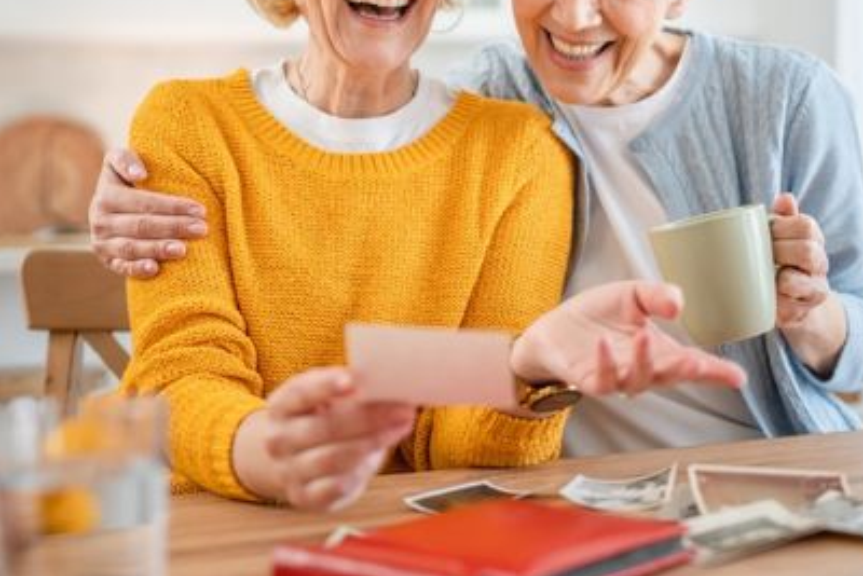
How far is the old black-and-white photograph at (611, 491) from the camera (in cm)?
102.3
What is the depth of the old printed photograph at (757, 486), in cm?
101.5
